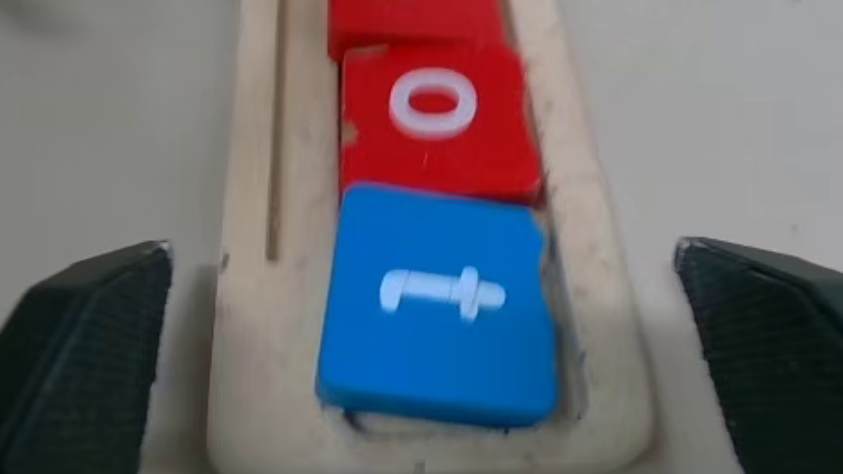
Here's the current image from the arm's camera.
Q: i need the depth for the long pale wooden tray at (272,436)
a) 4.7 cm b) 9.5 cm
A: b
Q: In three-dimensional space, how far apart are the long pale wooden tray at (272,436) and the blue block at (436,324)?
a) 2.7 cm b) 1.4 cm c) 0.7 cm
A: a
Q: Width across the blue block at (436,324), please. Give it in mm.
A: 29 mm
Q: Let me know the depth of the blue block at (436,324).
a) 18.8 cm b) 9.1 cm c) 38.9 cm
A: b
